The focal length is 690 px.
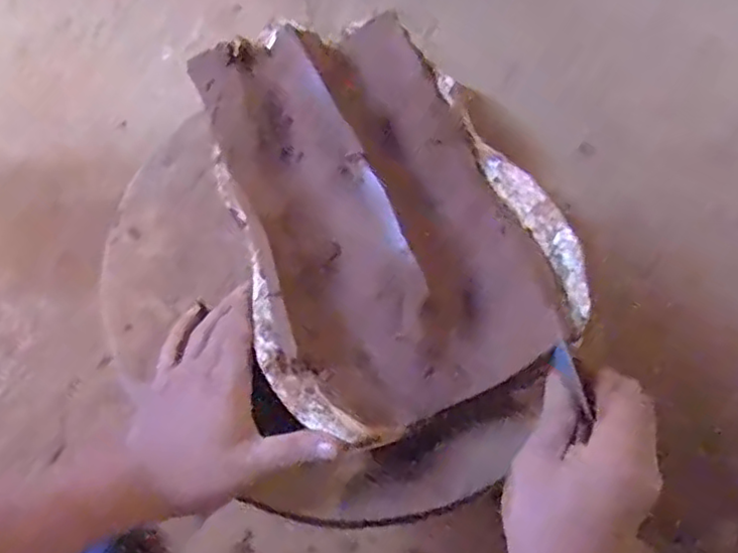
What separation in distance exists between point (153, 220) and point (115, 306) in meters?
0.082

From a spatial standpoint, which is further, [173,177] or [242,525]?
[242,525]

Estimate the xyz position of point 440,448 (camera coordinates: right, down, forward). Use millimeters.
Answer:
(50, 122, 489)

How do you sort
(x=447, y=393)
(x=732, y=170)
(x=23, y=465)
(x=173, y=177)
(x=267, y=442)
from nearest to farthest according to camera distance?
1. (x=267, y=442)
2. (x=447, y=393)
3. (x=173, y=177)
4. (x=23, y=465)
5. (x=732, y=170)

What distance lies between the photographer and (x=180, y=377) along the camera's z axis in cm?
46.9

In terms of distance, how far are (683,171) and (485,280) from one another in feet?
2.131

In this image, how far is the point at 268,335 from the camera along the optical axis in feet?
1.545

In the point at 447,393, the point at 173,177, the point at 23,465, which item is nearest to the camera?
the point at 447,393

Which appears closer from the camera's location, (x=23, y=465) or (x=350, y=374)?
(x=350, y=374)

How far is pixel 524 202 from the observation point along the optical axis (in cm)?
50.8

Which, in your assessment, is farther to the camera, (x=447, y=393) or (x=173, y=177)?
(x=173, y=177)

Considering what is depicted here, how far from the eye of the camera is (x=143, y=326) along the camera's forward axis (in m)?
0.526

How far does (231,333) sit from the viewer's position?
48.2 centimetres

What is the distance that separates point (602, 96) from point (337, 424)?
2.629ft

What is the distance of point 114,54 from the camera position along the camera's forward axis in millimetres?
1015

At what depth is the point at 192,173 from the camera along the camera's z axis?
1.938 ft

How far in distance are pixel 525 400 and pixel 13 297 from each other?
2.163ft

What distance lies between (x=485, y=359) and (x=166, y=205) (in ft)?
0.968

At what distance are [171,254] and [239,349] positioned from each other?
0.136m

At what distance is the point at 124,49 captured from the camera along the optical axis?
1017mm

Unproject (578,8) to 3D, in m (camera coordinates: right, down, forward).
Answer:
(0.317, -0.407, 1.047)

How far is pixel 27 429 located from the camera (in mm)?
756

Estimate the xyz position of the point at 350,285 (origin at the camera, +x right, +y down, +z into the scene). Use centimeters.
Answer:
(-1.4, 0.7, 50.3)
